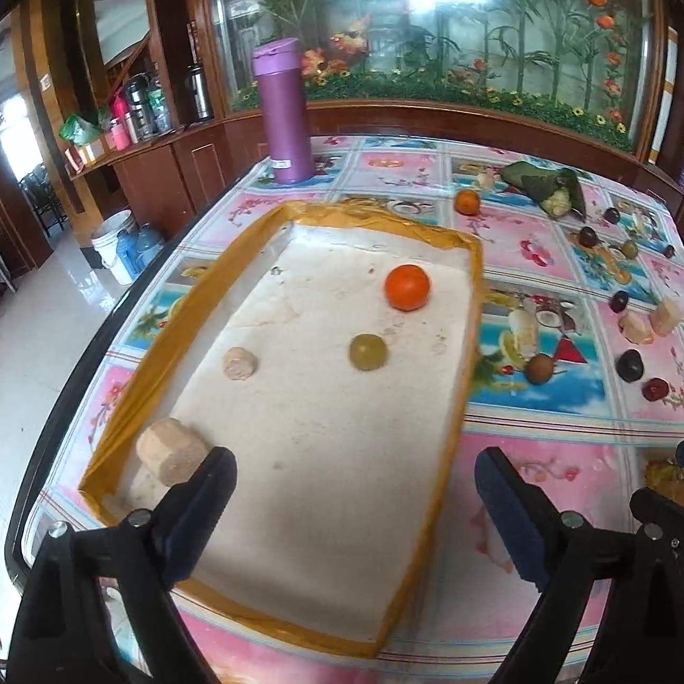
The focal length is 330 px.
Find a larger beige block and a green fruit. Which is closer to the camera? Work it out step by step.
Larger beige block: at (172, 456), depth ≈ 15.7 cm
Green fruit: at (369, 352), depth ≈ 20.7 cm
Comparison: 15.7 < 20.7
Closer: larger beige block
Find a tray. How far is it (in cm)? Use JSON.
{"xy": [471, 333], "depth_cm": 19.3}
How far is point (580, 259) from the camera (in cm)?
29.1
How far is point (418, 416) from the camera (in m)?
0.20
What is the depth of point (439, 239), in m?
0.26
